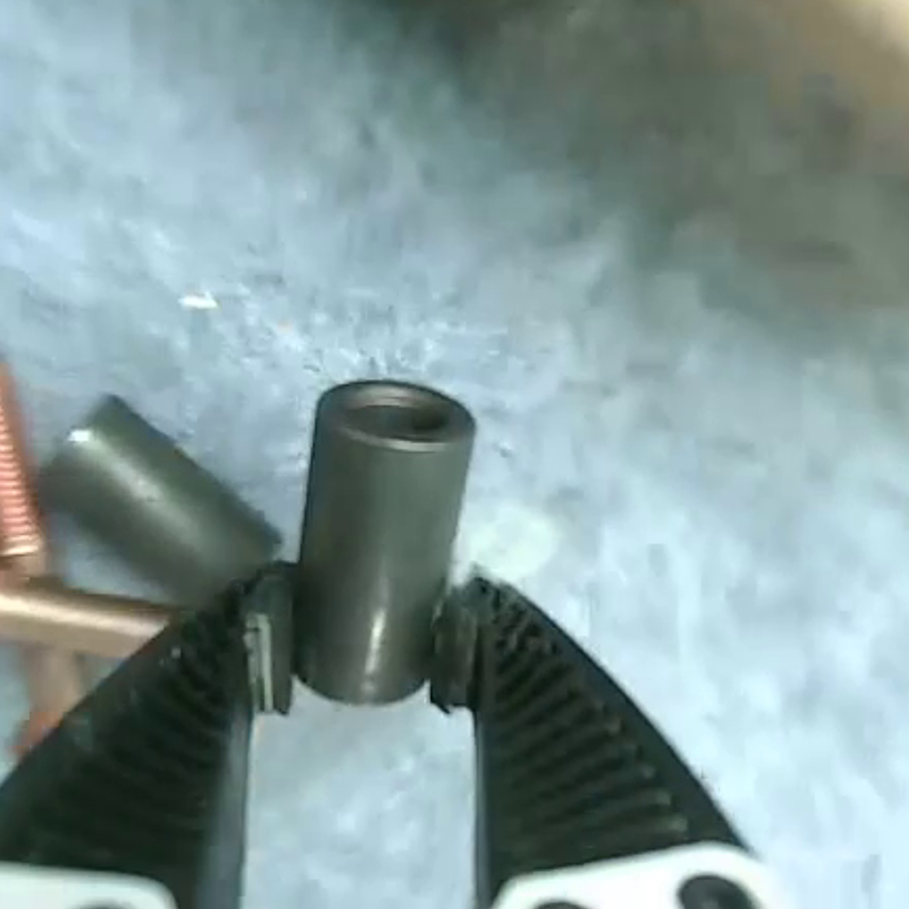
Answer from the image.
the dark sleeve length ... 3.9 centimetres
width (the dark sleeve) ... 1.8 centimetres
